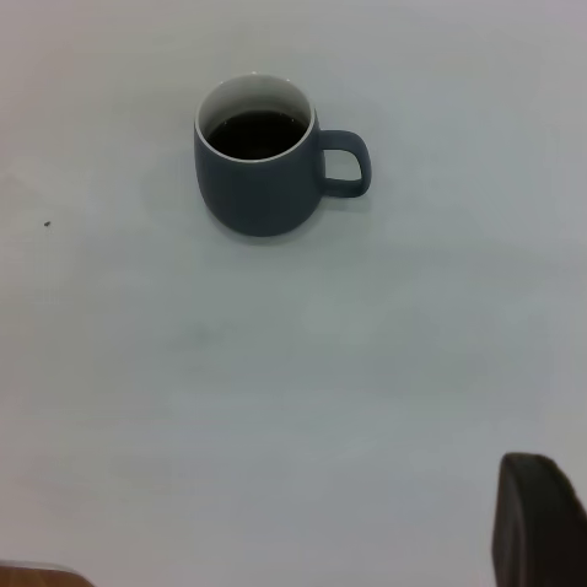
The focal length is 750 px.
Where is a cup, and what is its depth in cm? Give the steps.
Pixel: (262, 141)
Opposite edges: (236, 77), (307, 217)
Apparent size = √((307 - 236)² + (217 - 77)²) = 157 px
Real size ≈ 11.5 cm
Depth = focal length × real size / apparent size = 750 × 11.5 / 157 = 54.9 cm
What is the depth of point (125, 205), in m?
0.591
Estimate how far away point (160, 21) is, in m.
0.694
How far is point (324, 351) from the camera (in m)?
0.533
